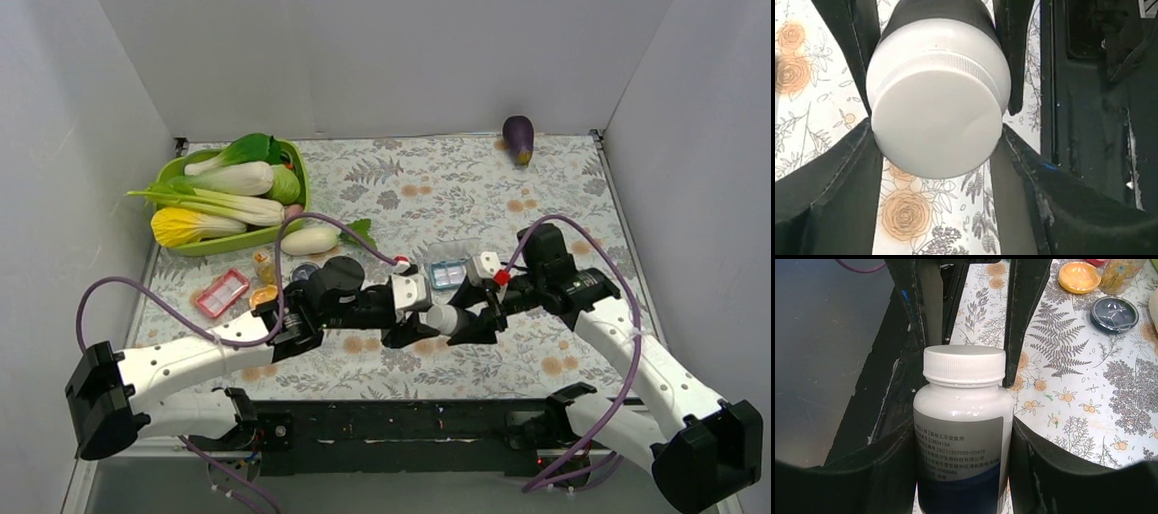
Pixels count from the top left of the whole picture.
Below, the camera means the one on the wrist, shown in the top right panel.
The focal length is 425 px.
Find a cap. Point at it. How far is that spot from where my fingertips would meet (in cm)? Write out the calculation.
Where the fingertips would meet: pixel (937, 130), depth ≈ 14.9 cm
Cap: pixel (939, 102), depth ≈ 12.2 cm
Ahead = object depth - fingertip depth = 12.2 - 14.9 = -2.7 cm
Right of the fingertips ≈ 0.1 cm
Down from the fingertips ≈ -1.1 cm
Straight-line distance = sqrt(ahead^2 + right^2 + down^2) = sqrt((-2.7)^2 + 0.1^2 + (-1.1)^2) = 2.9 cm
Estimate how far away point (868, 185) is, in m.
0.125
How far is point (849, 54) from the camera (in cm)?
15.6
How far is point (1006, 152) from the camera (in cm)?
12.9
